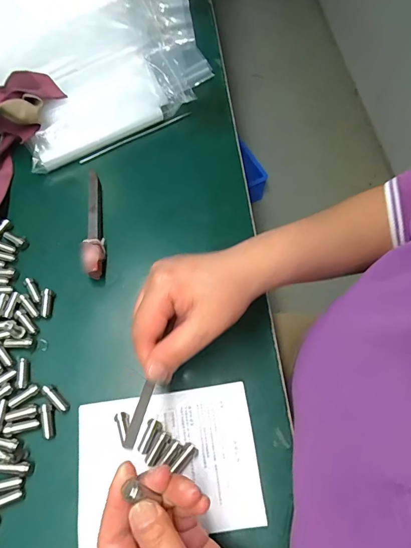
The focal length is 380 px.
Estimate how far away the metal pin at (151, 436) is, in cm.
30.4
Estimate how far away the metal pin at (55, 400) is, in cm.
32.3
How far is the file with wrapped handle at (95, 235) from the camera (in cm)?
38.9
